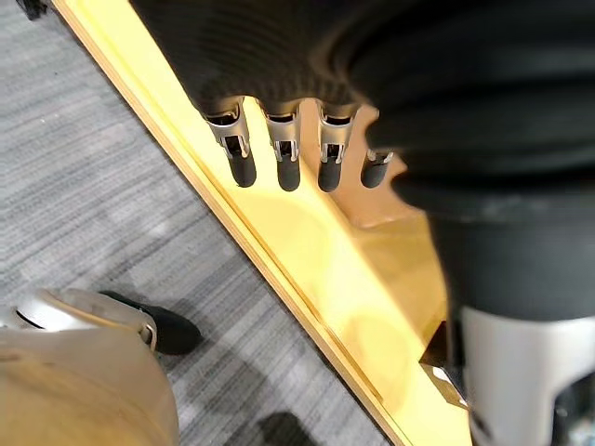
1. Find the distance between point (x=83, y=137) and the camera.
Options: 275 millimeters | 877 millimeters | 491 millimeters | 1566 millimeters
491 millimeters
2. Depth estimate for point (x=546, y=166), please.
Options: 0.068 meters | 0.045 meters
0.045 meters
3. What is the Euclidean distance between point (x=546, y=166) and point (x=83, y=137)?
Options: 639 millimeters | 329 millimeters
639 millimeters
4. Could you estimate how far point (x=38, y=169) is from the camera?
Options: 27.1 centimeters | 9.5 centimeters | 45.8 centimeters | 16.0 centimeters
45.8 centimeters
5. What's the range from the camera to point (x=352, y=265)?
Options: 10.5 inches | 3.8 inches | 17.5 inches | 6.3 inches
17.5 inches
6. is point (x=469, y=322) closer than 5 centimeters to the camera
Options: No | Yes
No
